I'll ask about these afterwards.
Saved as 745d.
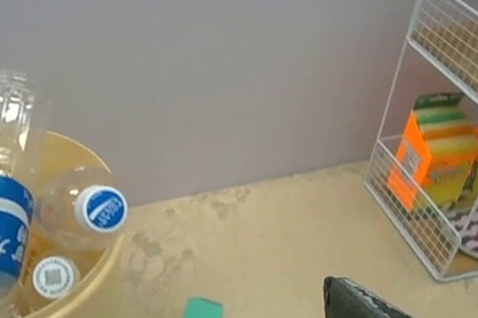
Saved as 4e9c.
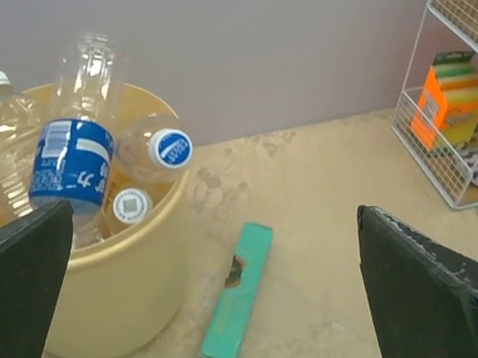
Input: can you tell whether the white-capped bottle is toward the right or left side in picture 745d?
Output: left
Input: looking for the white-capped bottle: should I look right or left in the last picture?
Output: left
